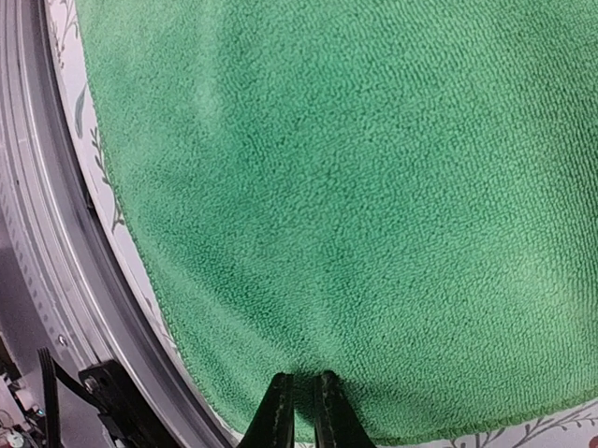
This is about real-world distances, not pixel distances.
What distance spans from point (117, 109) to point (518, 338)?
0.16 meters

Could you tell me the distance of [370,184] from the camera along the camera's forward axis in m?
0.08

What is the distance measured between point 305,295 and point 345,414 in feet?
0.12

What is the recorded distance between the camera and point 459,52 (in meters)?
0.06

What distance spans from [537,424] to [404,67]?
0.11m

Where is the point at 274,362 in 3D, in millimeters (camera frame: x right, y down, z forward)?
(-8, 46, 99)

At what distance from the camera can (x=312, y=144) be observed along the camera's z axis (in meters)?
0.08

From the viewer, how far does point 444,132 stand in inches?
2.59

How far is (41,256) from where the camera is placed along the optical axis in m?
0.17

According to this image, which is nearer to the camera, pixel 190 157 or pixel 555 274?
pixel 555 274

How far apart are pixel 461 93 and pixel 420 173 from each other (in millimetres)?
21

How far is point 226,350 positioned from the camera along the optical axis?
0.11 metres

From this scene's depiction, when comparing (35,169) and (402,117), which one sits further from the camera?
(35,169)

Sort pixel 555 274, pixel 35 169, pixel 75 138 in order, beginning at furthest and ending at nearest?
pixel 35 169, pixel 75 138, pixel 555 274

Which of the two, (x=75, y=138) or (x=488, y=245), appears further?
(x=75, y=138)

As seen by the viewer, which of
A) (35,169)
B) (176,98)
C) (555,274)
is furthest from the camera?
(35,169)

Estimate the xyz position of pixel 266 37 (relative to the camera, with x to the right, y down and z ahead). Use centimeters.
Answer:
(-0.9, -5.1, 7.7)

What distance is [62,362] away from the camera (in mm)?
201

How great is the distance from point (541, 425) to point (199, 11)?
0.17 meters

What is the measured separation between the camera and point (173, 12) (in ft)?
0.29

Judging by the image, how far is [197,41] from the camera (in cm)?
8.7

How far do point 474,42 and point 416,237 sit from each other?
0.05 meters

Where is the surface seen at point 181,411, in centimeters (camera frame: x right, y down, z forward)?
(-6.1, 9.8, 13.9)
